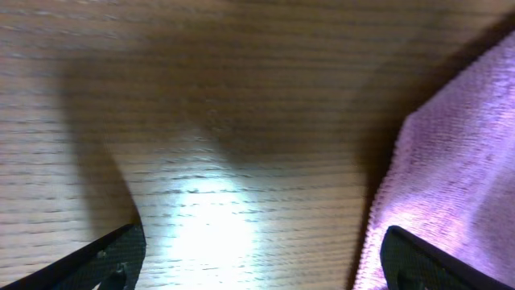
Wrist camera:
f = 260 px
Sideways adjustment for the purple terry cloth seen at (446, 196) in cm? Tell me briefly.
8.0cm right, roughly.

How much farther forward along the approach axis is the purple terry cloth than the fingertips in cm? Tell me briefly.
Around 1.9cm to go.

